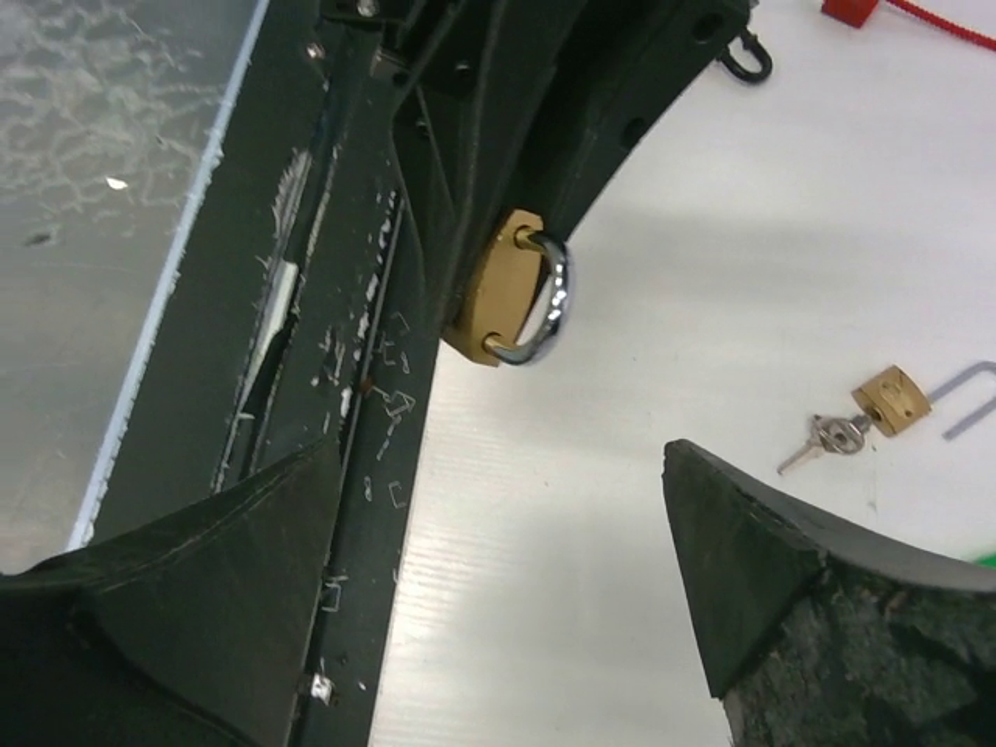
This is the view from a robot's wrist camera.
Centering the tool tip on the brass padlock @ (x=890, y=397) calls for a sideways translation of 20 cm right.
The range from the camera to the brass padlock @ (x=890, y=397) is 32 cm.
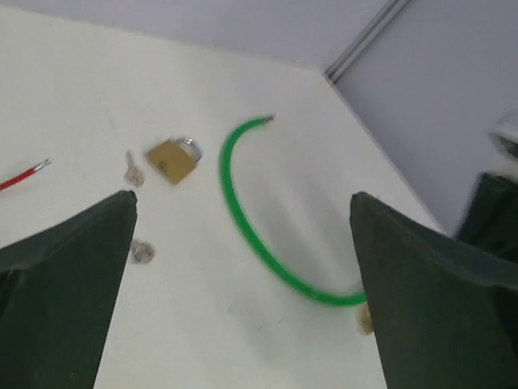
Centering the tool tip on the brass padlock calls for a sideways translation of 8 cm left.
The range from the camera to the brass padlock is 46 cm.
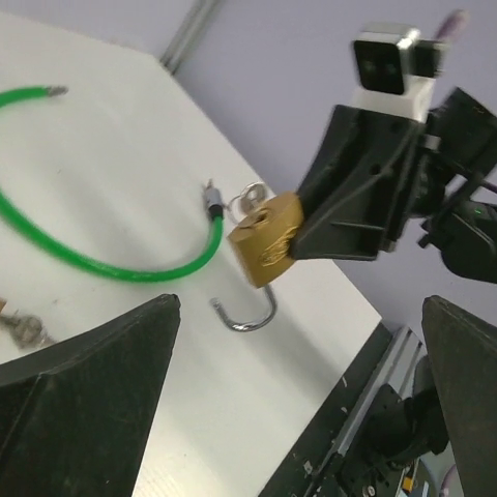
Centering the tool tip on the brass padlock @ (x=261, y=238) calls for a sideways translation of 2 cm left.
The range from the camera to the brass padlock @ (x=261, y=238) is 22 cm.
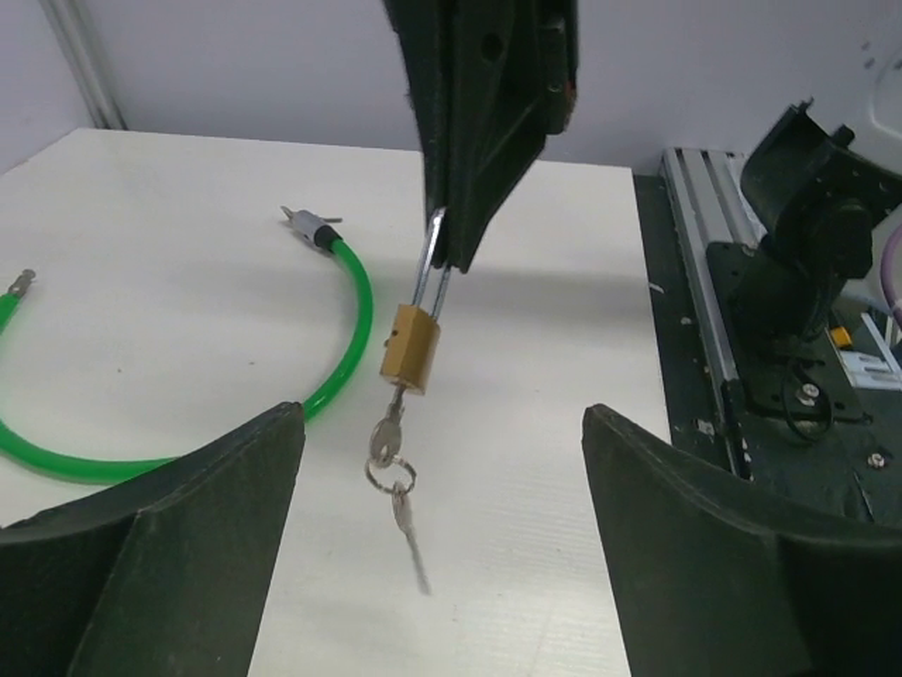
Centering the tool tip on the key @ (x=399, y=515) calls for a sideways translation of 3 cm left.
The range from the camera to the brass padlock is 19 cm.
